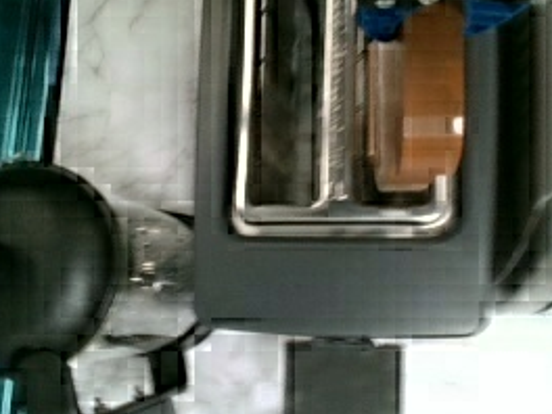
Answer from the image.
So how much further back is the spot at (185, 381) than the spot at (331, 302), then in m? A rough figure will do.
0.15 m.
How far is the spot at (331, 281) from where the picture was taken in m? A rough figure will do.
0.28 m.
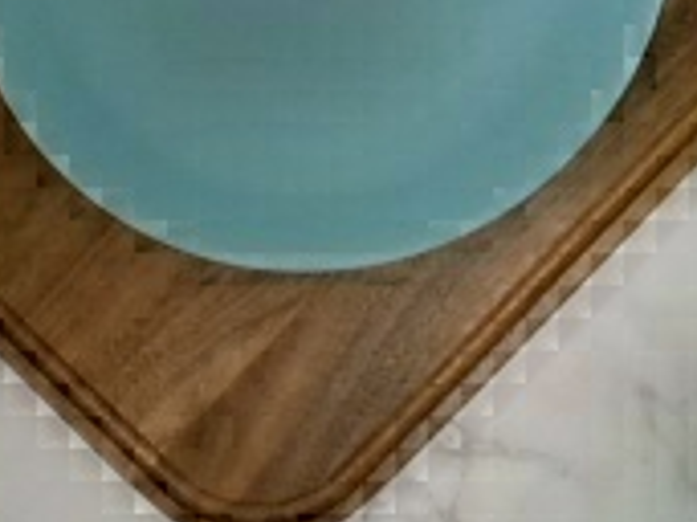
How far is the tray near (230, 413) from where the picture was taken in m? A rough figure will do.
0.47 m.
